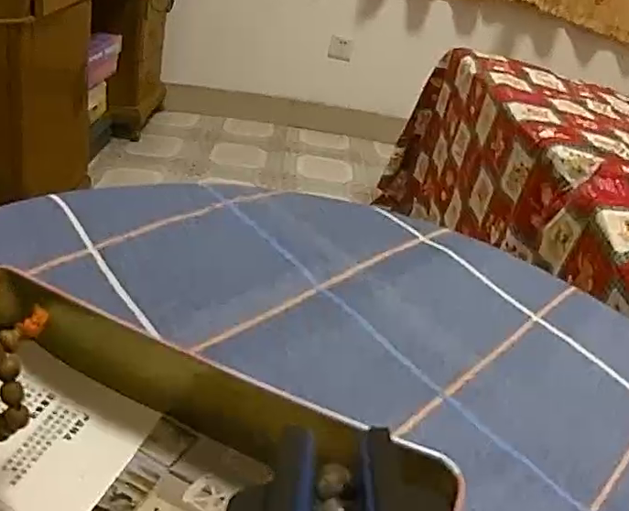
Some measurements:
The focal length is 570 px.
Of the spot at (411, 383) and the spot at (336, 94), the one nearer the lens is the spot at (411, 383).
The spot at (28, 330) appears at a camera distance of 153 mm.
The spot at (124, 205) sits 329 mm from the camera.
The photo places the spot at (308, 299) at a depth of 294 mm.
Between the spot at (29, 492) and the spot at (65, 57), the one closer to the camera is the spot at (29, 492).
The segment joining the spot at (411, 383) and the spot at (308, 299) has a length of 71 mm.
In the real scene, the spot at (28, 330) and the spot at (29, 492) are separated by 68 mm, point to point.
